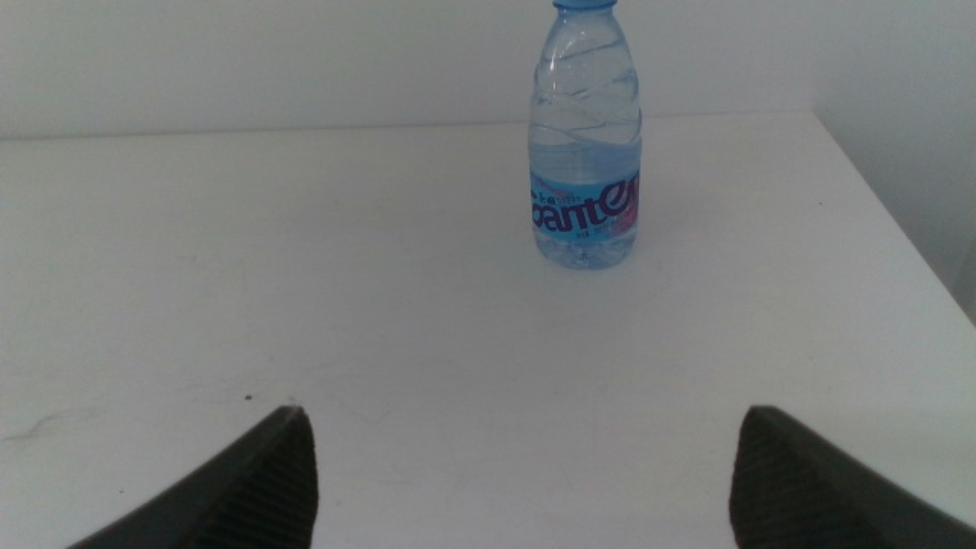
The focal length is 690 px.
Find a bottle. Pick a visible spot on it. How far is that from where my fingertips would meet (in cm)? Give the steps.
Where the fingertips would meet: at (526, 457), depth ≈ 11.9 cm
Bottle: at (584, 127), depth ≈ 36.0 cm
Ahead = object depth − fingertip depth = 36.0 − 11.9 = 24.1 cm
Right of the fingertips ≈ 4.4 cm
Down from the fingertips ≈ -10.8 cm
Straight-line distance = √(ahead² + right² + down²) = √(24.1² + 4.4² + (-10.8)²) = 26.8 cm
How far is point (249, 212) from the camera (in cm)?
51.1
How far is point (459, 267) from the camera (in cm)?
43.3
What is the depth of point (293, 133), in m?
0.624
